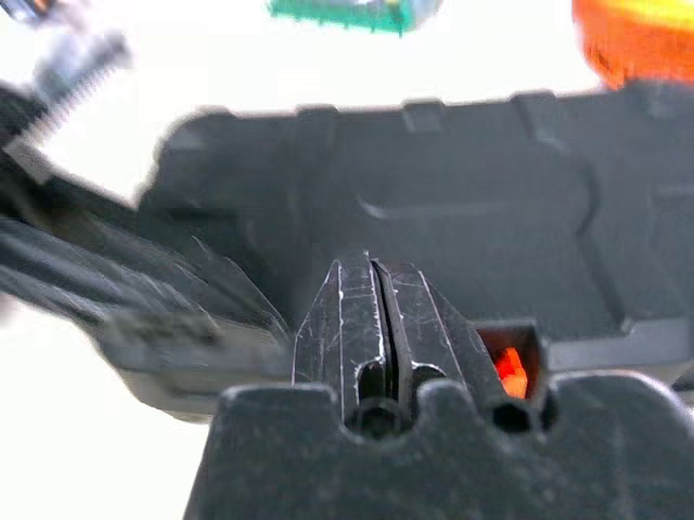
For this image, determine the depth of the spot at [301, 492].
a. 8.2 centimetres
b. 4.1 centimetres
b
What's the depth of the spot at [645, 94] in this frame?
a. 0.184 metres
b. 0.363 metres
a
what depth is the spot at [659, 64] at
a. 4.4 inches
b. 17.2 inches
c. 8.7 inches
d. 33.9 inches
c
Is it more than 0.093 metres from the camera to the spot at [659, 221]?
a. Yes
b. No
a
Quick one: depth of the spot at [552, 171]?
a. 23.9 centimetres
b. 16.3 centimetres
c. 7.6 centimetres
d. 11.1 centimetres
b
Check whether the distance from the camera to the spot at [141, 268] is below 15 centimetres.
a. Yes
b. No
a
